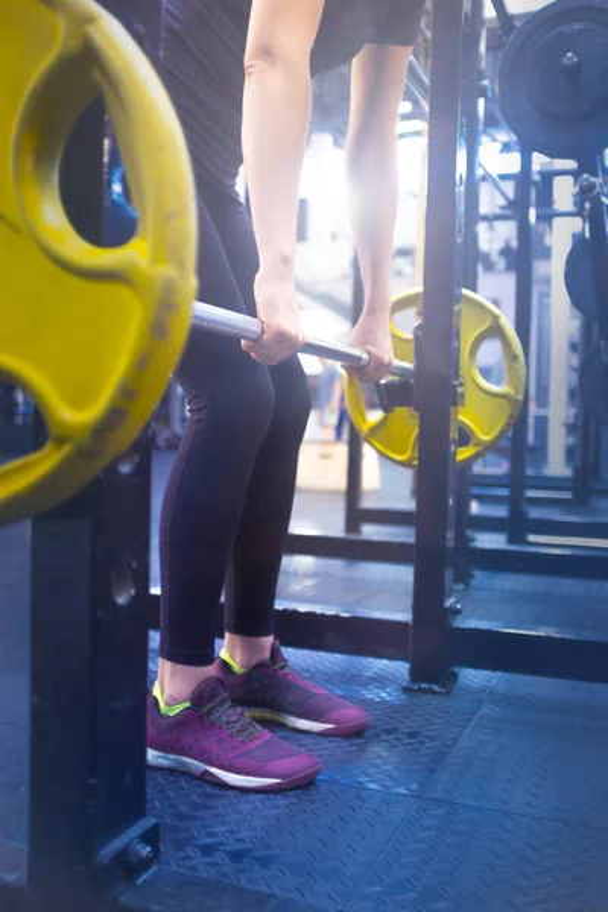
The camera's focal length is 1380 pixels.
Question: Is the purple sneaker at pixel x=224, y=745 nearer to the camera than the black metal upright post at pixel x=526, y=344, or the other way round?
Answer: purple sneaker

Question: Is the black leggings nearer to the camera than the yellow weight plate at pixel x=476, y=391, or the other way round?
Answer: black leggings

Question: Is the point at x=310, y=698 nearer to the camera than the black weight plate at pixel x=581, y=278, or the other way round?
Answer: point at x=310, y=698

Question: Is the point at x=497, y=403 nearer to the camera than the point at x=222, y=760, or the other way round?
Answer: point at x=222, y=760

Question: Estimate depth: the point at x=237, y=639. (Unit: meters) Just the number.
Answer: 2.16

Question: Taking depth into account, what's the distance between the yellow weight plate at pixel x=476, y=391 and the purple sneaker at pixel x=224, y=745 in meters? Just the number.
Answer: 1.36

